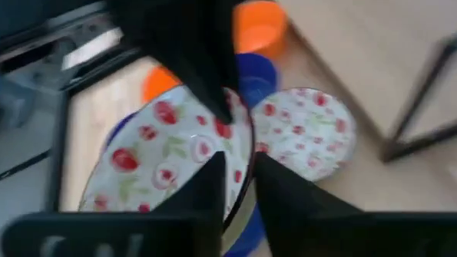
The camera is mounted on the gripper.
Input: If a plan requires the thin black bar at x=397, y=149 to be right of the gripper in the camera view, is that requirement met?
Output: yes
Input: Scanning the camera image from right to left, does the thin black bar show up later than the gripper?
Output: no
